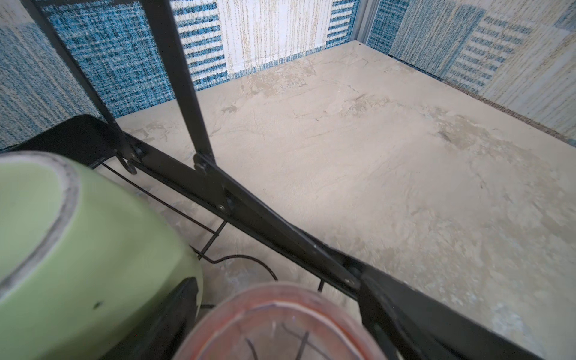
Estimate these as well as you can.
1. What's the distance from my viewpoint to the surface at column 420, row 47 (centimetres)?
42.8 centimetres
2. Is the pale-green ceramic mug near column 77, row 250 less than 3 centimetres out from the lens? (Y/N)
N
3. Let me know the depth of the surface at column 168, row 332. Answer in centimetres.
6.8 centimetres
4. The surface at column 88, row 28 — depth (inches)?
9.4 inches
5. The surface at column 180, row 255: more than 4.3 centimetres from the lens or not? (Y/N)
Y
